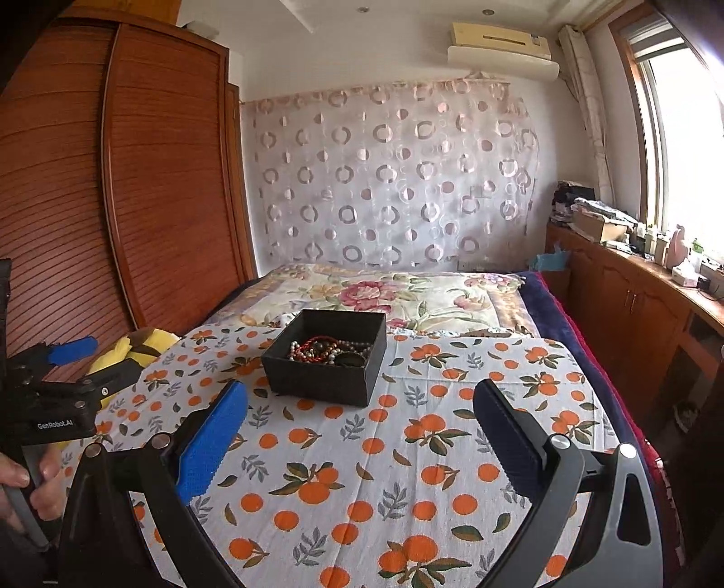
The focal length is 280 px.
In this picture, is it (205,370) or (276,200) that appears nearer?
(205,370)

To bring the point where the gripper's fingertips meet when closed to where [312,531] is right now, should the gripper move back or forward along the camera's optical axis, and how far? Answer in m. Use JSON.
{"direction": "forward", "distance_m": 0.037}

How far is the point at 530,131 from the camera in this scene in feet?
4.985

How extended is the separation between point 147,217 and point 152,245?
11.0cm

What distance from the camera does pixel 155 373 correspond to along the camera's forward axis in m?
0.363

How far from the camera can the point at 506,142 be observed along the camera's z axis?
1608mm

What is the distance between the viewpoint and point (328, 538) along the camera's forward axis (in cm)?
16.1

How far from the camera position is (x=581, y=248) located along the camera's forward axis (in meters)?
1.328

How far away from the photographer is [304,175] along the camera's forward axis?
6.712 feet

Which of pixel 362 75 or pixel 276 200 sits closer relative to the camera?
pixel 362 75

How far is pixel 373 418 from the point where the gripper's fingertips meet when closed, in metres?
0.177

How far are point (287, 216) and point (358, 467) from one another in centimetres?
226.7

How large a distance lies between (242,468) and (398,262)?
2.096 m

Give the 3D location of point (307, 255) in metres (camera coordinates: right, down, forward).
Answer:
(-0.459, -0.422, 2.333)

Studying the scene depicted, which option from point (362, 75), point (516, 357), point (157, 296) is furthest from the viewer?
point (362, 75)

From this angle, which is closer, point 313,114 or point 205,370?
point 205,370

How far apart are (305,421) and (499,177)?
2116 mm

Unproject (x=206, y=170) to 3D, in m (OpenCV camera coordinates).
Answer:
(-0.721, -0.627, 1.046)

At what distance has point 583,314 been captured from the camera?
4.351 feet

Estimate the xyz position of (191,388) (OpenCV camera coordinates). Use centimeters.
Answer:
(-24.3, 12.0, 33.3)

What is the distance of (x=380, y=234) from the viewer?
2.141m

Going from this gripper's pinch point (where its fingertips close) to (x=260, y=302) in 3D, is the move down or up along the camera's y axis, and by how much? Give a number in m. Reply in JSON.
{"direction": "up", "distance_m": 0.048}

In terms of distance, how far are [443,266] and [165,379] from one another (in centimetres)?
208.9

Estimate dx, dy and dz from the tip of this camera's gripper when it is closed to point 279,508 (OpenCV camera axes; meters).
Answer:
(-0.071, 0.139, 0.056)

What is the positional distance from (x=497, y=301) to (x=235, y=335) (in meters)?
1.037

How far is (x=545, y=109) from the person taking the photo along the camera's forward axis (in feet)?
4.597

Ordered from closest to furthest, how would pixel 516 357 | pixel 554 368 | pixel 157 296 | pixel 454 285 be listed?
pixel 554 368
pixel 516 357
pixel 157 296
pixel 454 285
